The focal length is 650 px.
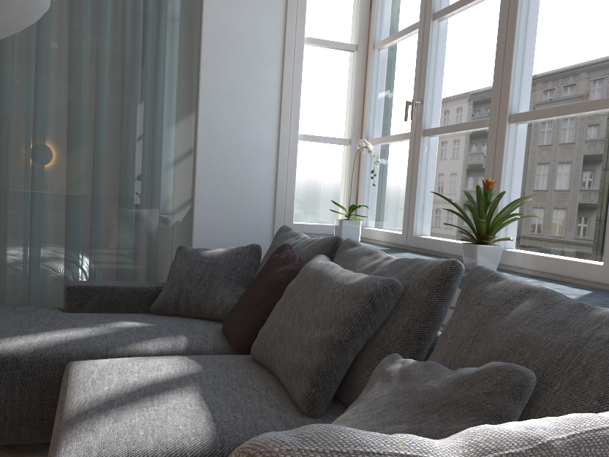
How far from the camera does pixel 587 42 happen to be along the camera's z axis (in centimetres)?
2424

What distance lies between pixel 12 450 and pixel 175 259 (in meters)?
1.12

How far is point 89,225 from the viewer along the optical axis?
339 centimetres

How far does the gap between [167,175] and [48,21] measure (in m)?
0.91

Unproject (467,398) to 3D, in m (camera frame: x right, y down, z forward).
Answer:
(0.29, 0.31, 1.13)

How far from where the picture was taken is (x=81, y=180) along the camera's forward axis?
11.0 feet

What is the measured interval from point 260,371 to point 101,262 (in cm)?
160

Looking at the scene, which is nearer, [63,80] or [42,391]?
[42,391]

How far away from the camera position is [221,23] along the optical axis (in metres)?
3.53

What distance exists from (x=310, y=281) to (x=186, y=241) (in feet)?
5.16

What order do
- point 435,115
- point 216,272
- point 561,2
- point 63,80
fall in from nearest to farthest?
point 216,272 → point 63,80 → point 561,2 → point 435,115

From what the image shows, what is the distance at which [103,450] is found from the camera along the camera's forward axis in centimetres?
146

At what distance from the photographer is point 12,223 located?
10.8ft

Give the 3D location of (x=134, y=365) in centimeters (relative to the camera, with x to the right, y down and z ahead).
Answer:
(-56, 45, 215)

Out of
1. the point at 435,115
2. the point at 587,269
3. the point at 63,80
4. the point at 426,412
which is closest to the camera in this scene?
the point at 426,412

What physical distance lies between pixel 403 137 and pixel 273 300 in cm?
130

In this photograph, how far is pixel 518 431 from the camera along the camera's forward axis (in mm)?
563

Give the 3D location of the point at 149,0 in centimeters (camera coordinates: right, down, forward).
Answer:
(-78, -115, 341)

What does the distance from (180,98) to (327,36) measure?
2853 centimetres

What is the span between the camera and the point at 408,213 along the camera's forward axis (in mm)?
3164

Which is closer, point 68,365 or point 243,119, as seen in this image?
point 68,365

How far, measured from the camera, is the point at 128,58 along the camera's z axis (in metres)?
3.40

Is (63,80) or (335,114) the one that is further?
(335,114)
